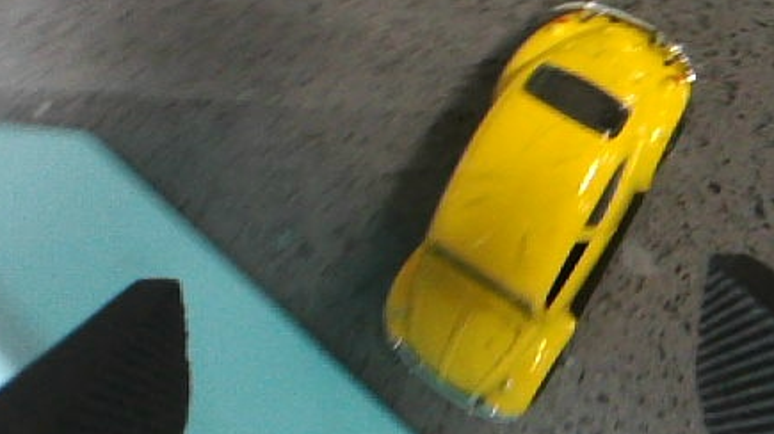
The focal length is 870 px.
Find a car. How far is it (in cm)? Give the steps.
Position in the image: (486, 301)
Opposite edges: (438, 390), (635, 17)
Size in pixels = sqrt((635 - 438)^2 + (390 - 17)^2) = 422 px
Real size: about 11.3 cm
Depth = focal length * real size / size in pixels = 870 * 11.3 / 422 = 23.3 cm
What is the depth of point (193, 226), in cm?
29.2
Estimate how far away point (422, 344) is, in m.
0.23
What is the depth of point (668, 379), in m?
0.23
